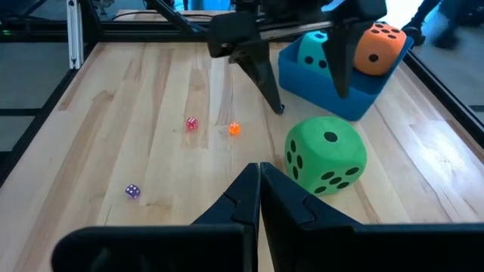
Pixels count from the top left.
Query: In pixel coordinates, is x of the small pink die at (192,123) minus x of the green die at (325,152) negative or positive?
Result: Negative.
Query: A robot computes the horizontal offset from the small pink die at (192,123) to the green die at (325,152) in image pixels, with x increasing rightward. Is that offset positive or negative?
Result: Positive.
